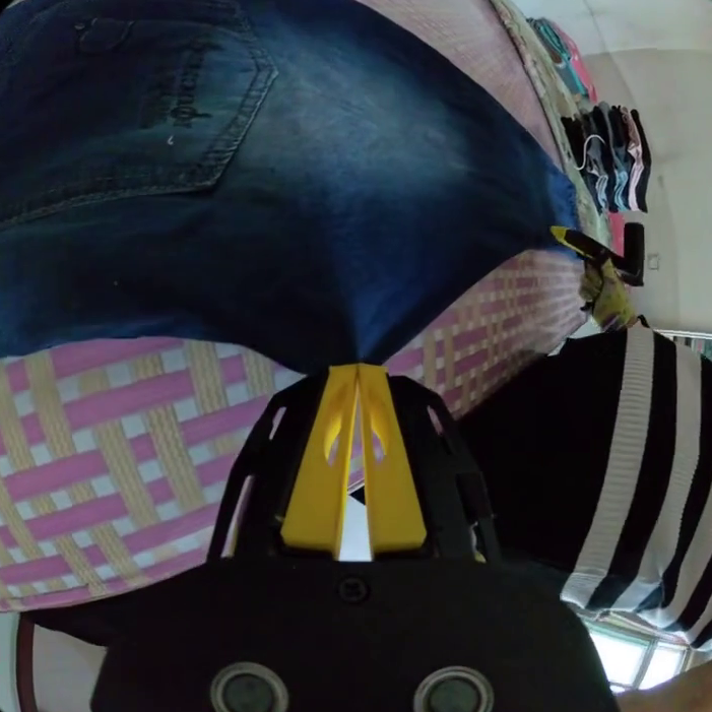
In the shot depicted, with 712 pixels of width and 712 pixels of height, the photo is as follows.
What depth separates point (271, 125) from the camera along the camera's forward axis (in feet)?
0.38

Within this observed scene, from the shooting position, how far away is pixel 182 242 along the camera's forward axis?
0.10 m

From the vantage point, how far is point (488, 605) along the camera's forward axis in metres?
0.04

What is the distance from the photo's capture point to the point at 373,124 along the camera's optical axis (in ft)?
0.50

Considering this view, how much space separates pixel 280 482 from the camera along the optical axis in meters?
0.07

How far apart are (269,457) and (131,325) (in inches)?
3.31

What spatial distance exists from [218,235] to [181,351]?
0.06m

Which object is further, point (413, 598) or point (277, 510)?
point (277, 510)

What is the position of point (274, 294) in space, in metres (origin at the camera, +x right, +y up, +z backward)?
(-0.040, 0.031, -0.137)

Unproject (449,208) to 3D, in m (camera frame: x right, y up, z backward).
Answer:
(0.074, 0.119, -0.206)

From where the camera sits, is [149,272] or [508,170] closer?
[149,272]

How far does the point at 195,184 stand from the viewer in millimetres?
104

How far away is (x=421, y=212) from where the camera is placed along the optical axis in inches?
7.41

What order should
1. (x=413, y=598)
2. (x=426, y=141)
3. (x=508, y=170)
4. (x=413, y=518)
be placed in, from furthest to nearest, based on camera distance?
(x=508, y=170) → (x=426, y=141) → (x=413, y=518) → (x=413, y=598)

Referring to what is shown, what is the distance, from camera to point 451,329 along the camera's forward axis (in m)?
0.23

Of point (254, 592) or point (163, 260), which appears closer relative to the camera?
point (254, 592)

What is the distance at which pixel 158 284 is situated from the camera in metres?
0.10

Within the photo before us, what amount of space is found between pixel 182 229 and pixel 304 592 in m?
0.13

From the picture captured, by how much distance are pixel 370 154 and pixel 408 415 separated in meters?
0.16

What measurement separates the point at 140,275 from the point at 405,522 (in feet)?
0.43

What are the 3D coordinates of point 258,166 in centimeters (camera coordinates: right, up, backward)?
(-4.8, 9.3, -11.8)

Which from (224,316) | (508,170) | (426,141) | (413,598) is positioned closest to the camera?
(413,598)

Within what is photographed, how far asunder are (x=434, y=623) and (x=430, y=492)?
36 millimetres
